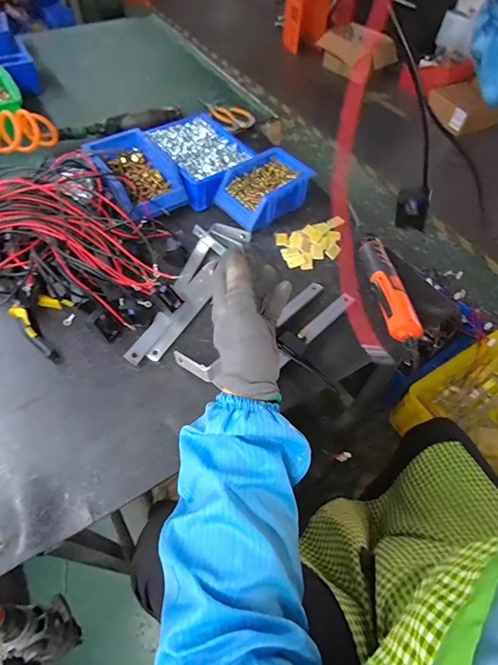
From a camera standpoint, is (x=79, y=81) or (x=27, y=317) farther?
(x=79, y=81)

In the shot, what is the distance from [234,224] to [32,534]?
1.782 ft

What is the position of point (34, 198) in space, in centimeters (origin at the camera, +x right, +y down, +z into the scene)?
(-30.8, -19.2, 53.4)

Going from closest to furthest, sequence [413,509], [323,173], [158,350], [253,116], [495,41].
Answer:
[495,41], [158,350], [413,509], [253,116], [323,173]

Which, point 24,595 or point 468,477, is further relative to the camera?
point 24,595

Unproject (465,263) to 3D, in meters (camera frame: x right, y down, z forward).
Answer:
(1.017, -0.323, 1.744)

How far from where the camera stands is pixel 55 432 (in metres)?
0.456

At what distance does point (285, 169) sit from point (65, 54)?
2.664ft

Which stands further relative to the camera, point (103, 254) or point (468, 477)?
point (468, 477)

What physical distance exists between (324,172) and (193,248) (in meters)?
1.796

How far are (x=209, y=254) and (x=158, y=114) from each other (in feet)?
1.306

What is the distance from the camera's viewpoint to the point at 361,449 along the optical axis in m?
1.213

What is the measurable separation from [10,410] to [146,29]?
1220 mm

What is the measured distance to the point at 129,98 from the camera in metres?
0.935

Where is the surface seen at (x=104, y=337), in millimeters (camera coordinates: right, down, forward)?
(-205, 8, 526)

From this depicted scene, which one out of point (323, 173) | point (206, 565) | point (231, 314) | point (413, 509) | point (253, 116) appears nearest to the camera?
point (206, 565)

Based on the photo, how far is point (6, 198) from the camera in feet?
1.749

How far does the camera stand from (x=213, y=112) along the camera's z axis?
34.94 inches

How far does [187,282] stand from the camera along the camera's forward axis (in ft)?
1.943

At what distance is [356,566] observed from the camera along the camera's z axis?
0.492 m

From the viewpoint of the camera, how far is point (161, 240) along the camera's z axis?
636 millimetres

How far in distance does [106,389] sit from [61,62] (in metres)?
0.992

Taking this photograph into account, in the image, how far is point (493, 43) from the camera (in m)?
0.218
